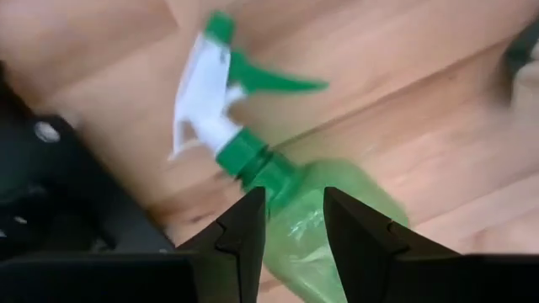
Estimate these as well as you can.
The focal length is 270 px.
Input: Q: in the gripper's frame, how should the end effector translate to align with the green spray bottle?
[A] 4 cm right / 4 cm down
[B] 4 cm left / 4 cm up
[C] 4 cm left / 4 cm down
[D] 4 cm right / 4 cm up
Output: [B]
Input: How far does the hand have to reach forward to get level with the green spray bottle?
[A] 5 cm
[B] 3 cm
[C] 2 cm
Output: [A]
